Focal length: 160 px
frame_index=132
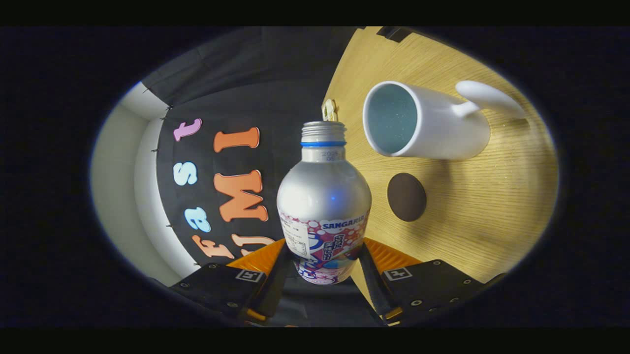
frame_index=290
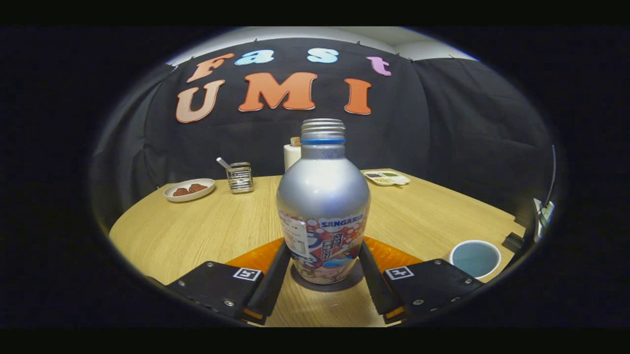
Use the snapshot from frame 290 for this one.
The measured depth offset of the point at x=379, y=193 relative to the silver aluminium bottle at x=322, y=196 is 13 inches.
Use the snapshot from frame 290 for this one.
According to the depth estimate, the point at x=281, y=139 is 24 inches from the camera.
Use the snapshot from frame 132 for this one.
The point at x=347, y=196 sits 3 inches from the camera.
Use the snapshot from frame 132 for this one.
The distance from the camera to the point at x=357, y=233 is 4 inches.
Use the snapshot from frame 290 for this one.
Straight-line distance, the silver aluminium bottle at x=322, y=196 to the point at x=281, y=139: 23 inches.
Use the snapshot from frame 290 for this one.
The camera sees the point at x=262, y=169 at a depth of 25 inches.
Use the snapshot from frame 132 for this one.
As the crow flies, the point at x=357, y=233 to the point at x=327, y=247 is 1 inch.
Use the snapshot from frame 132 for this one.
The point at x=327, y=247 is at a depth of 4 inches.
